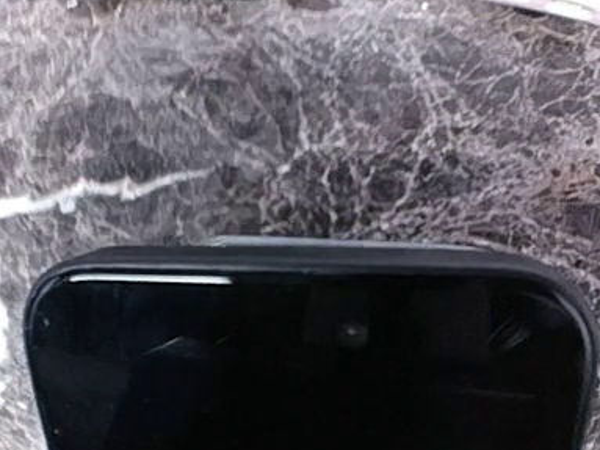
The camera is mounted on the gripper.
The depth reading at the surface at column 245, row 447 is 6.9 centimetres.
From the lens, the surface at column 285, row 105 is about 12.4 centimetres away.
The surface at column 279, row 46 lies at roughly 12.7 centimetres from the camera.
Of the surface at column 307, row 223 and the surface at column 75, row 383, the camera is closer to the surface at column 75, row 383.
